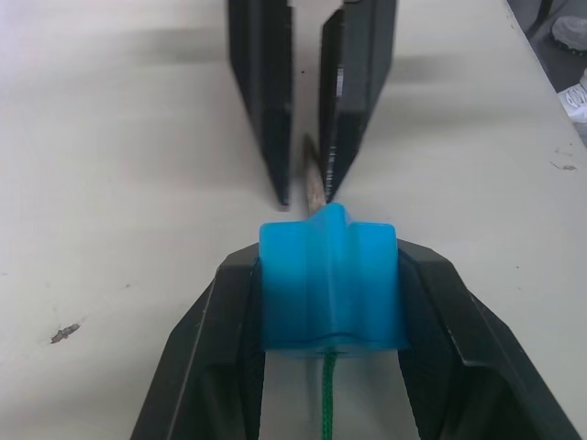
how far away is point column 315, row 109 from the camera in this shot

Around 0.12 m

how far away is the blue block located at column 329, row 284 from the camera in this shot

Around 0.07 m

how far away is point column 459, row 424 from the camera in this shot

Around 0.06 m

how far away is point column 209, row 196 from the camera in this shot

Around 0.11 m

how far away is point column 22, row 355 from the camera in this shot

Around 0.09 m

